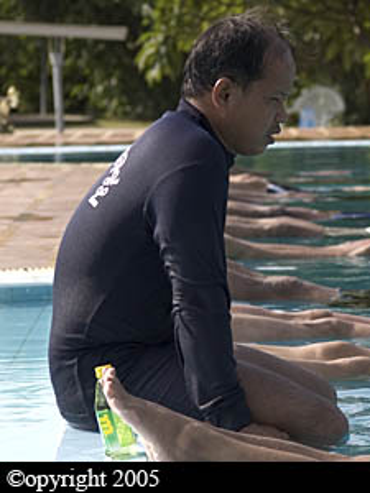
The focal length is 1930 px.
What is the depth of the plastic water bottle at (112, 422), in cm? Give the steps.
Edges: (96, 367), (130, 458)
True size ≈ 27.6 cm
Size in the image = √((130 - 96)² + (458 - 367)²) = 97 px
Depth = focal length · true size / size in the image = 1930 · 27.6 / 97 = 549.2 cm
